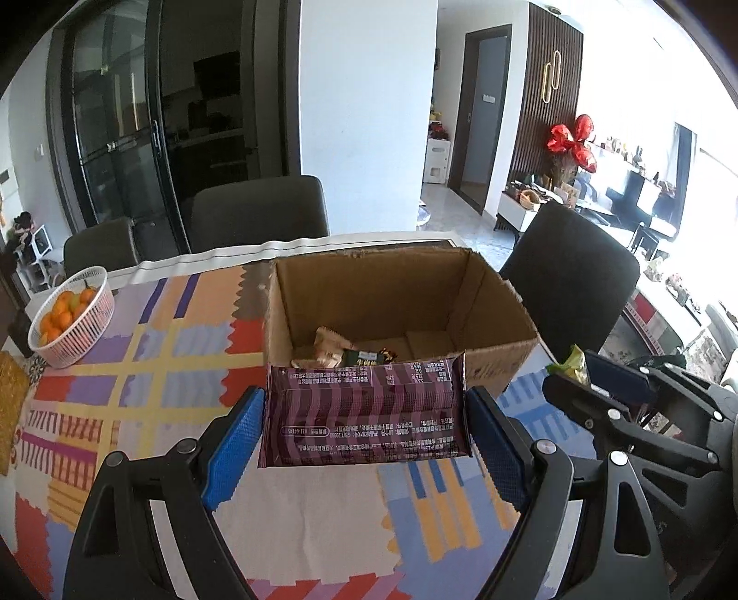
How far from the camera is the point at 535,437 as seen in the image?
0.971ft

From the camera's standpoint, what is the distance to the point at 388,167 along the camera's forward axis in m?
1.260

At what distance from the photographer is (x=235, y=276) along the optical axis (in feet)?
1.712

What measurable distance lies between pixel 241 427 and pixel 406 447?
0.207 ft

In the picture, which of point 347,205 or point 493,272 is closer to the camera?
point 493,272

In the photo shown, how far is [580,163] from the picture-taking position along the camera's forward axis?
1.667m

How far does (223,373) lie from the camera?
35.6cm

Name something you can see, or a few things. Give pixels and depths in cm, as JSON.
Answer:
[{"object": "open cardboard box", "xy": [503, 365], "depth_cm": 23.0}, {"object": "colourful patterned cloth", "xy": [152, 383], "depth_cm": 32.7}, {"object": "purple striped snack packet", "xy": [365, 413], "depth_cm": 10.8}]

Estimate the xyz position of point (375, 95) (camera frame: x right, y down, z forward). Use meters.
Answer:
(0.045, -0.977, 0.994)

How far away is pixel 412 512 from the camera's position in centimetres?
24.0

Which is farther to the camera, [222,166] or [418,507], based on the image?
[222,166]

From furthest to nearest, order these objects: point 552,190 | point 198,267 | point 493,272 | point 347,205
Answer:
point 552,190
point 347,205
point 198,267
point 493,272

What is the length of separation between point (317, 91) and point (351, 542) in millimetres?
1406

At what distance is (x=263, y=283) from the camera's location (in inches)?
19.86

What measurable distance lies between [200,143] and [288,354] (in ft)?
11.096

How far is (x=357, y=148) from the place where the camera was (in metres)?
1.164

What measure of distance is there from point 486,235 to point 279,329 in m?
2.522

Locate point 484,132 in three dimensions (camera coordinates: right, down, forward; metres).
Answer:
(1.415, -2.167, 2.667)
